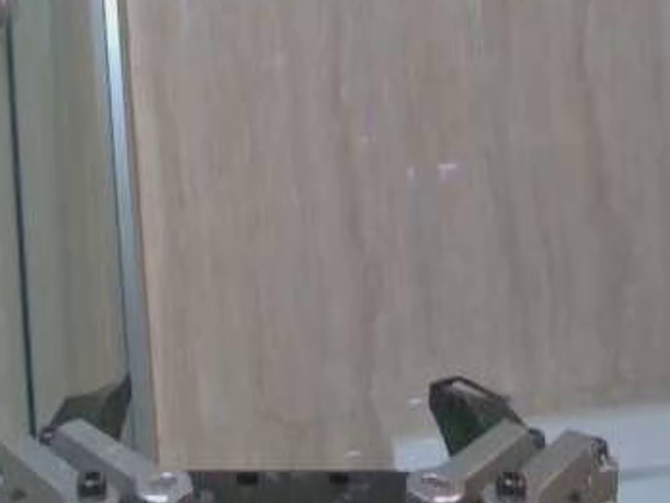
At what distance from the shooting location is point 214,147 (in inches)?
35.39

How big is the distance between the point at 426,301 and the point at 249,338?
0.260 meters

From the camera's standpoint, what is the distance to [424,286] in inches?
36.28

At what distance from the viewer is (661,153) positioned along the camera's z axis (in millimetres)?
933

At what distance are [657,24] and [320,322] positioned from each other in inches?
22.71

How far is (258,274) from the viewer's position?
0.905 meters

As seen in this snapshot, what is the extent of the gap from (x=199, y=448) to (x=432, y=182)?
44.5cm

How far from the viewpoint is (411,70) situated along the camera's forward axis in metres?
0.911

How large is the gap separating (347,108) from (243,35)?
17.4 cm

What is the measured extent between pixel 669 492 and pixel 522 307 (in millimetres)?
352

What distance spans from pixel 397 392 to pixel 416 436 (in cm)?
5.3

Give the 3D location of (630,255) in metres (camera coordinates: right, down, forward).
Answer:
(0.413, 0.002, 0.935)

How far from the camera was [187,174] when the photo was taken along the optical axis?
2.943 feet

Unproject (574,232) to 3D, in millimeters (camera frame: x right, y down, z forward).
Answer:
(336, -22, 931)

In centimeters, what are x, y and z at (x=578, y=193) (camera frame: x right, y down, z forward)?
(34.2, -6.3, 93.0)

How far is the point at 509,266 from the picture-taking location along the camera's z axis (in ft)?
3.045

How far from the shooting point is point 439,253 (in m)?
0.922

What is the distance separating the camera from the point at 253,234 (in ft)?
2.964
